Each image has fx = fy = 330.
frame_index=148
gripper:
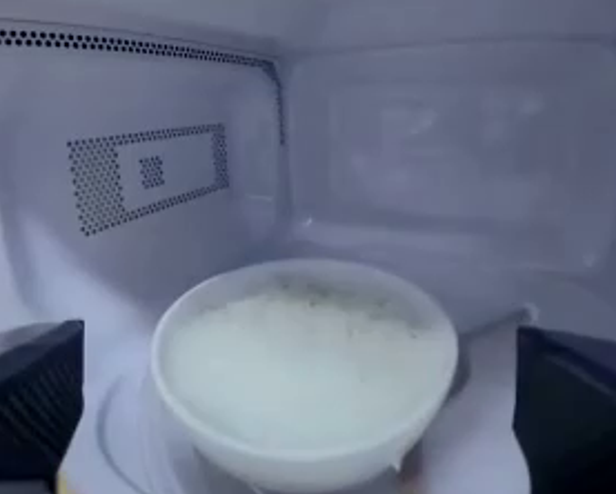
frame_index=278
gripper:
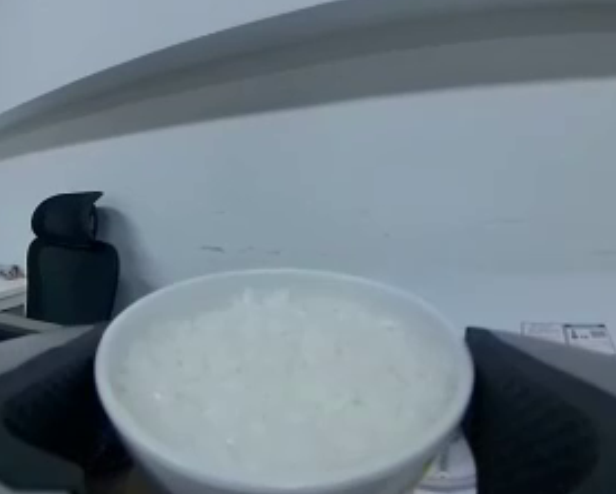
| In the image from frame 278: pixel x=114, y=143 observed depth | 984 mm |
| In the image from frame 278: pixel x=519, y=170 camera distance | 626 mm |
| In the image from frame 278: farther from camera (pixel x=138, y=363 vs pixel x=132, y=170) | pixel x=132, y=170 |
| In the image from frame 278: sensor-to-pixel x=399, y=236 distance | 735 mm |
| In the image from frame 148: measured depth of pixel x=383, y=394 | 91 mm |
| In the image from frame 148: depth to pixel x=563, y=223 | 243 mm |
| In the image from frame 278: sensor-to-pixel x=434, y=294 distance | 732 mm |
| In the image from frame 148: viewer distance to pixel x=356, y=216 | 322 mm |
